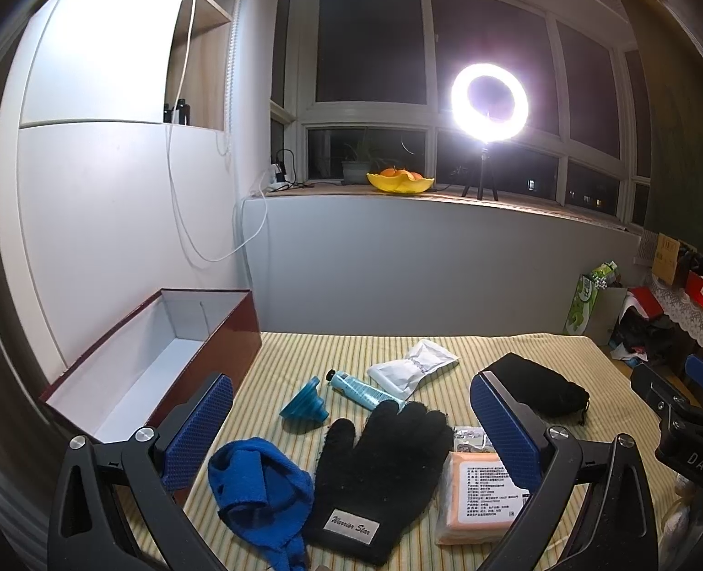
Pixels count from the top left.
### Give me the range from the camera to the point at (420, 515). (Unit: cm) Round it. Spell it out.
Eighteen centimetres

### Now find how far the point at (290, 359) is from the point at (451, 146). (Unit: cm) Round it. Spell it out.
One hundred thirty-seven centimetres

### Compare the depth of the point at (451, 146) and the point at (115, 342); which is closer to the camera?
The point at (115, 342)

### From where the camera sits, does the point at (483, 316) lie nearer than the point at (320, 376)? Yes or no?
No

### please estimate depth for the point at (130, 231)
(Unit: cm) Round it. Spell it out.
Thirty-three centimetres

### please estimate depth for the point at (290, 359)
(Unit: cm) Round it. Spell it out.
Forty-one centimetres

